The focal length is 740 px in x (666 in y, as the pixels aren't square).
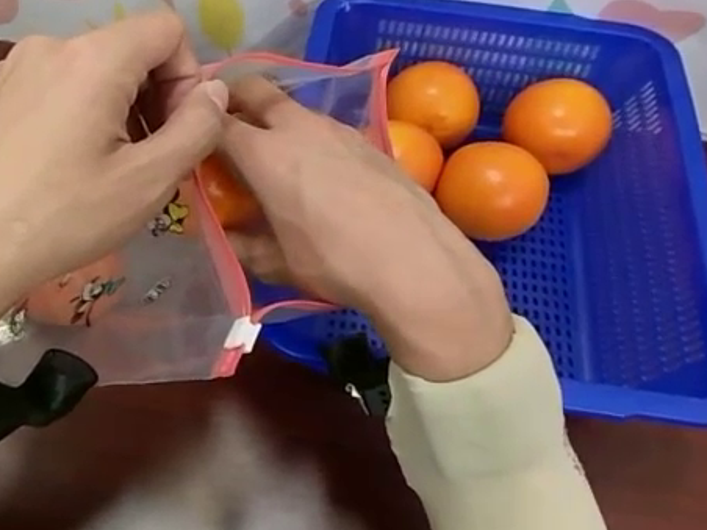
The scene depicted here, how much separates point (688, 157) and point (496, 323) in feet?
0.93

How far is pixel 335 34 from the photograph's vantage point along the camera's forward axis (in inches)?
21.75

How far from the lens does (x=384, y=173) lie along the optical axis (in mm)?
316

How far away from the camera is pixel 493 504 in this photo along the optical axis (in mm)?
319

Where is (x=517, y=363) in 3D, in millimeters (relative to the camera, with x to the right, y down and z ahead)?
(64, 44, 312)

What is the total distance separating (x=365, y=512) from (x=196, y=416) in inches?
4.85

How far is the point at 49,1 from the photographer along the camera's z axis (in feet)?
1.95

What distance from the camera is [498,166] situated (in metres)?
0.54

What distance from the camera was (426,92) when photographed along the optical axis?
56.7 cm

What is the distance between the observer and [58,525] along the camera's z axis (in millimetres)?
415

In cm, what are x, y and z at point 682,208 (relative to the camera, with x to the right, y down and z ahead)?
(20.1, -3.9, 49.5)

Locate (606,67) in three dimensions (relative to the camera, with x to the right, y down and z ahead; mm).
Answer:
(189, -167, 595)

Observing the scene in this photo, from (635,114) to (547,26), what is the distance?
9.9 cm

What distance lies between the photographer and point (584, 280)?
0.56 m

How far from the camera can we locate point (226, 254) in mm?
287
